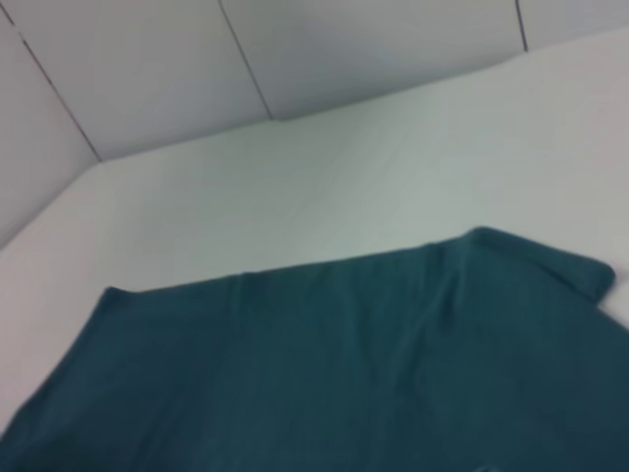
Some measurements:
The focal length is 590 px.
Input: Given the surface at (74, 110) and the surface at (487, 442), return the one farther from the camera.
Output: the surface at (74, 110)
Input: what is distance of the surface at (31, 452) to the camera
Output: 50.8 cm
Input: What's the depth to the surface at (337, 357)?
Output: 46.2 cm
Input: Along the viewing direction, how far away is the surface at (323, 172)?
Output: 74.1 cm
